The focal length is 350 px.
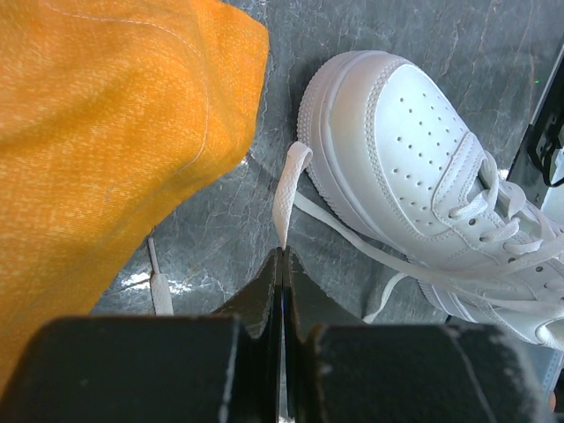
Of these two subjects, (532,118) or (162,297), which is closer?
(162,297)

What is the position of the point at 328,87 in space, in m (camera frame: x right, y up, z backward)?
(0.020, 0.062, -0.171)

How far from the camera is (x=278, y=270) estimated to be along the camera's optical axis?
119 mm

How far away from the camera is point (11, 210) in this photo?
7.2cm

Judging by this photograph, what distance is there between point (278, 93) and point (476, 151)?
11.1 cm

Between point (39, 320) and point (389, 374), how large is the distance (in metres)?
0.126

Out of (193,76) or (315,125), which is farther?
(315,125)

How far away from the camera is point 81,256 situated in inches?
3.36

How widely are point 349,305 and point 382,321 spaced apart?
49 mm

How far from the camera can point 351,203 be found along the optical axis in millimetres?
197

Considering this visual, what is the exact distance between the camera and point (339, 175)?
18.3cm

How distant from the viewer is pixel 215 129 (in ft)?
0.407

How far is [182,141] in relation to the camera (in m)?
0.107

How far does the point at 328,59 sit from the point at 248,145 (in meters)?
0.083

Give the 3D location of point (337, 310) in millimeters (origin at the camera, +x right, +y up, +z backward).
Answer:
(12, -24, -85)

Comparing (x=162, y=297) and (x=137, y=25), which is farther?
(x=162, y=297)

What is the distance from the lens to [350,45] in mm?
208
